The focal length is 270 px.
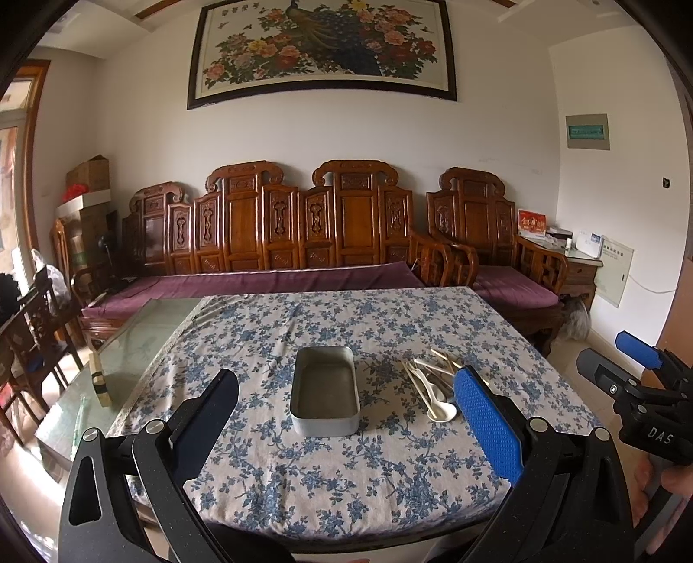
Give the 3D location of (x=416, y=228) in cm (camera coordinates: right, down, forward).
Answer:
(46.7, -43.9, 168.1)

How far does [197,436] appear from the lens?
74mm

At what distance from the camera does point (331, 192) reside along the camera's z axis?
5.026 feet

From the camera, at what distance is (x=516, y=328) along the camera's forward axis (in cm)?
116.1

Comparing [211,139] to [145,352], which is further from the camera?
[211,139]

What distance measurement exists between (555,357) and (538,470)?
6.091ft

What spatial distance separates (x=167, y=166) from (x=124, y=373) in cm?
156.5

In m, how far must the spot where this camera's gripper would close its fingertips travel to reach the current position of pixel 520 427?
0.087

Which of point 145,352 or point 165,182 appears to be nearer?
point 145,352

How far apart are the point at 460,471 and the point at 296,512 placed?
267 mm

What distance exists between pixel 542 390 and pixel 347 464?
0.478 meters

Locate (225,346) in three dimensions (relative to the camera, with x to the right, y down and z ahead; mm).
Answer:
(-333, 141, 671)

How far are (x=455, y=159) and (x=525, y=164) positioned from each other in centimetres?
64.0

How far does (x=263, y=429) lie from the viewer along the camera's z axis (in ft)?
1.425

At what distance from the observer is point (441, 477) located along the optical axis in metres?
0.335

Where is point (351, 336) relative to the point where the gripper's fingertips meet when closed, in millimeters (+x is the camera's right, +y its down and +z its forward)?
(16, 79, 593)

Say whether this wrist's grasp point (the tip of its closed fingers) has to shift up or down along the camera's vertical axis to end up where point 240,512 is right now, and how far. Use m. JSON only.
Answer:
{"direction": "down", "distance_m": 0.289}

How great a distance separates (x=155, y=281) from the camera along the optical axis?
1.428 meters

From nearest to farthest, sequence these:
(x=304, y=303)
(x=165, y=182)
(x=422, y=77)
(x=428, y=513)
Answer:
(x=428, y=513) → (x=304, y=303) → (x=422, y=77) → (x=165, y=182)

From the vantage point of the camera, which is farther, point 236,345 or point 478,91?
point 478,91

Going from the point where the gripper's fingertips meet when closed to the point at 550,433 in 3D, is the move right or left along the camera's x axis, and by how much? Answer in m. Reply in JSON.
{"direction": "right", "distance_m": 0.067}

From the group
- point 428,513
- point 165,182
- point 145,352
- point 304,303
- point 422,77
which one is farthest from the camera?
point 165,182

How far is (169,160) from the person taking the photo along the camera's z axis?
4.540 ft

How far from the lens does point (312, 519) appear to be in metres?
0.279

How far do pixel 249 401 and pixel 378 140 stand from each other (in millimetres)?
1588

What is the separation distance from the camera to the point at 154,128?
1.263 metres

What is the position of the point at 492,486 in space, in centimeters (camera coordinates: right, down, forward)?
(23.7, 31.0, 29.8)
